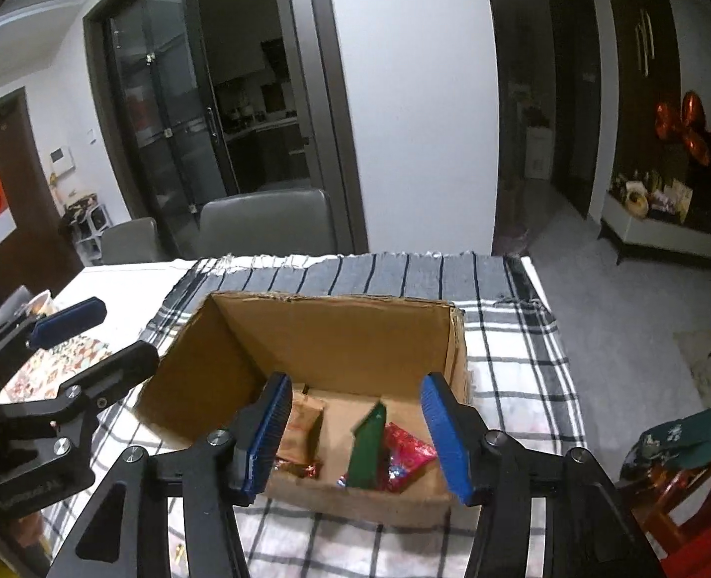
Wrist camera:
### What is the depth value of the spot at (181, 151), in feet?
Around 4.6 ft.

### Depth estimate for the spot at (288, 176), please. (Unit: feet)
Around 10.8 ft.

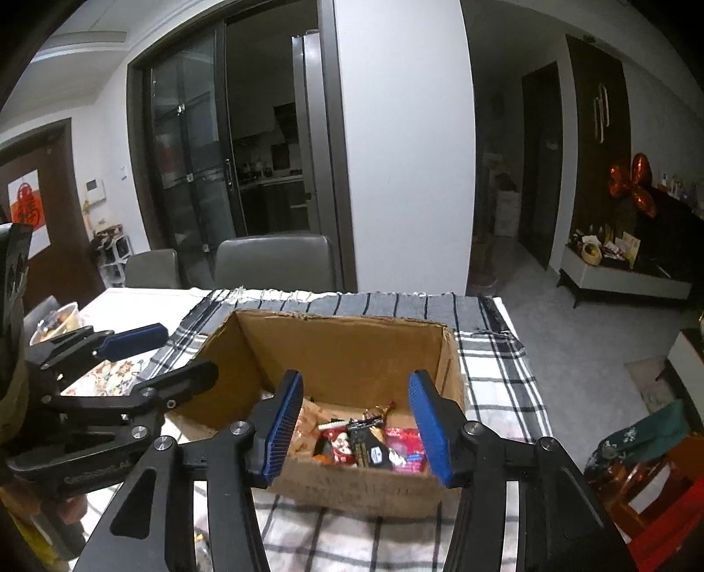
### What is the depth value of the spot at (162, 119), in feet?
Around 3.8 ft.

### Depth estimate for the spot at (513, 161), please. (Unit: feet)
Around 8.4 ft.

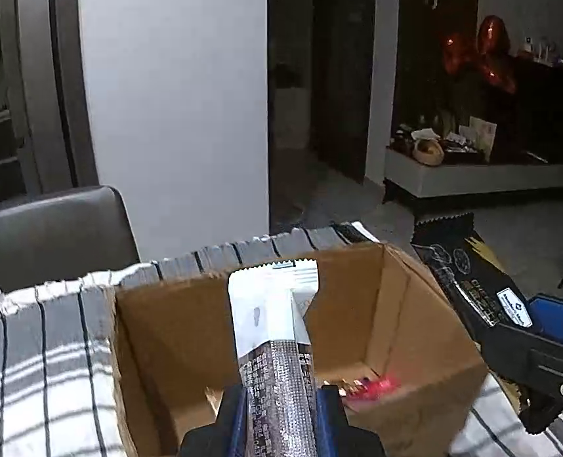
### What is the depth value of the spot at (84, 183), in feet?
Around 4.1 ft.

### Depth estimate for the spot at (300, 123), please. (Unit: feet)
Around 11.6 ft.

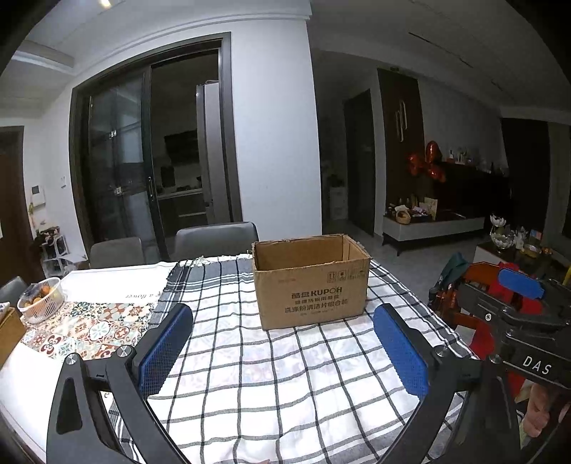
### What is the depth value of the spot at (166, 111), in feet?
Around 9.4 ft.

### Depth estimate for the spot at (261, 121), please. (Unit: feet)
Around 4.4 ft.

